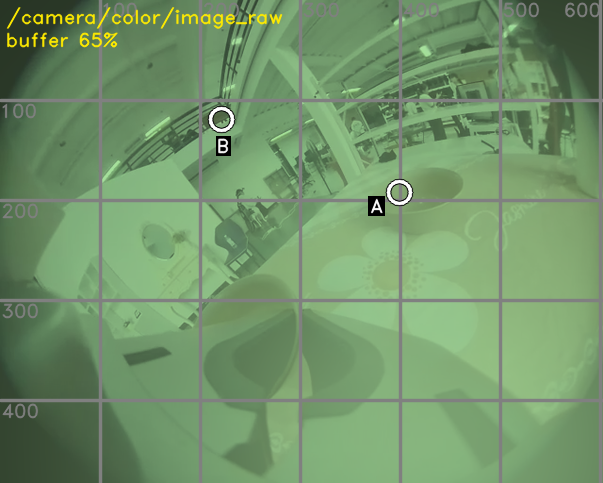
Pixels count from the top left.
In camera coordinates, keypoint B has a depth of 2.91 m.
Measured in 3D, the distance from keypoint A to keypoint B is 4.78 m.
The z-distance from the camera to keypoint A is 0.18 m.
